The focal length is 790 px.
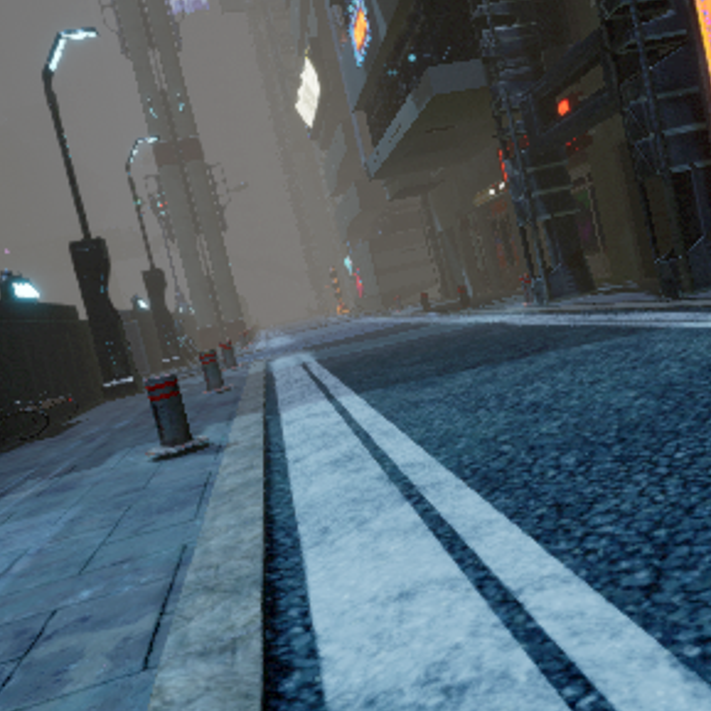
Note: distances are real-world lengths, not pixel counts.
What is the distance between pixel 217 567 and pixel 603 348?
4.33 meters

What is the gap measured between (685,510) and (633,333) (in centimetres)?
482

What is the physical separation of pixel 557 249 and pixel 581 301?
160 cm

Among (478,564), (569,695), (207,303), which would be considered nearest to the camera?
(569,695)

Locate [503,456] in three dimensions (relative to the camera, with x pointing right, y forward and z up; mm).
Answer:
(699, 3581, -462)

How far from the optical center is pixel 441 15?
1417 cm

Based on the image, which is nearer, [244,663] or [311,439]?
[244,663]

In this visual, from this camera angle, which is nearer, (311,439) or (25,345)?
(311,439)

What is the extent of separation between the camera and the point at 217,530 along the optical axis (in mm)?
3507

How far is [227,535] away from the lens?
11.1 feet

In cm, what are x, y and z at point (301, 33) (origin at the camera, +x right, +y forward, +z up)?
(-284, 4617, 1878)

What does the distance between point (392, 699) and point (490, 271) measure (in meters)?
22.1

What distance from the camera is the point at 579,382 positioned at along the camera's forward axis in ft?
16.4

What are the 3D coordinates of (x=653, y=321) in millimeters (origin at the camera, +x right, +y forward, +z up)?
(2958, 7408, 343)

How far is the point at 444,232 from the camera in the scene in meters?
28.2

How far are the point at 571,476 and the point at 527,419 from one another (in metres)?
1.28

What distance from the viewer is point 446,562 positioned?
244cm

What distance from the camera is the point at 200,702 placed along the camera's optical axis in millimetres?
1923

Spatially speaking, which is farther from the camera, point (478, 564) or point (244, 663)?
point (478, 564)

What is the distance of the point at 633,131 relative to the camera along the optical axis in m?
8.64

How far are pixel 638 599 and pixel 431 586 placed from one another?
25.1 inches

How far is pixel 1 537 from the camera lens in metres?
4.72

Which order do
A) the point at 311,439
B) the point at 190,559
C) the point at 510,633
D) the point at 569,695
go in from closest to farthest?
1. the point at 569,695
2. the point at 510,633
3. the point at 190,559
4. the point at 311,439
